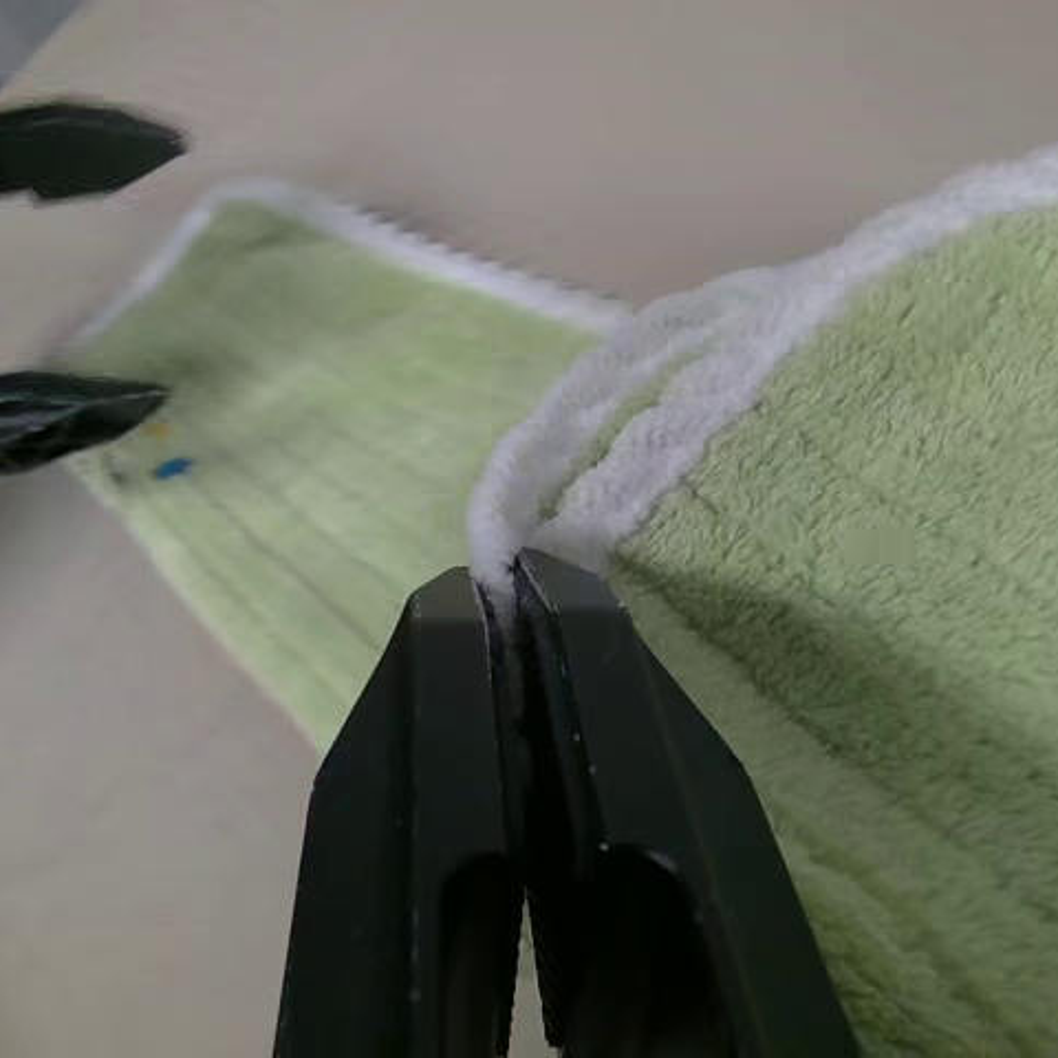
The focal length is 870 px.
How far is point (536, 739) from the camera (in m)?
0.070
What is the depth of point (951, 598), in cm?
8.7
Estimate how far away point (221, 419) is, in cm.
24.5
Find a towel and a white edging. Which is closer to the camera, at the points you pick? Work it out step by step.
Towel: at (344, 362), depth ≈ 23.2 cm
White edging: at (657, 452), depth ≈ 10.5 cm
Depths: 10.5 < 23.2
Answer: white edging
